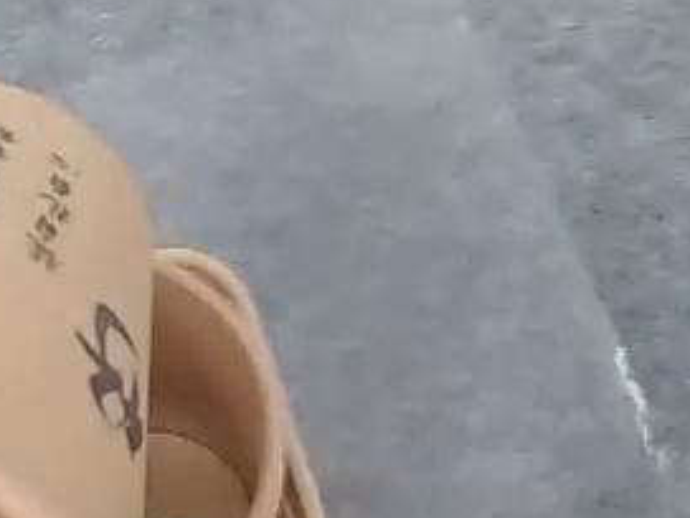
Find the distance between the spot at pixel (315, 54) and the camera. I'd say 17.9 inches.
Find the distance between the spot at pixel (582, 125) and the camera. I'd say 17.2 inches.
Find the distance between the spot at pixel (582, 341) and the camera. I'd say 15.6 inches.
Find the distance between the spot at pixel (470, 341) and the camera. I'd say 15.6 inches.
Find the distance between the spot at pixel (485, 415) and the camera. I'd say 15.1 inches.
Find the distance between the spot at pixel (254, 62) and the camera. I'd say 17.9 inches.
